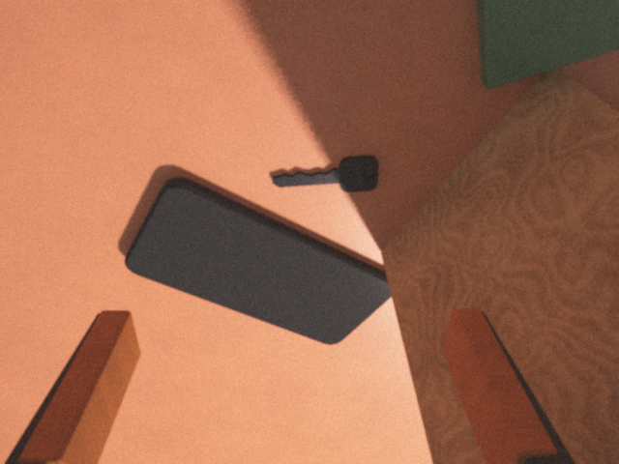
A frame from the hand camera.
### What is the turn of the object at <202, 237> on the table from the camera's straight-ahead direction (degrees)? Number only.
54

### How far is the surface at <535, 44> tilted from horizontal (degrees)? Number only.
0

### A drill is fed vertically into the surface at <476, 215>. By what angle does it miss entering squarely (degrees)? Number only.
90

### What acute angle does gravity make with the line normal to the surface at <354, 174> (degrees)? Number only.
0

